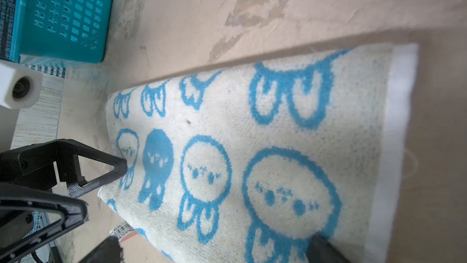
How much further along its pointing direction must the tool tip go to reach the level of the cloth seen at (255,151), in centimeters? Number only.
4.0
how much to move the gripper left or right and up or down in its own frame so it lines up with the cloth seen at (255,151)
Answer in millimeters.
26 right / 28 up
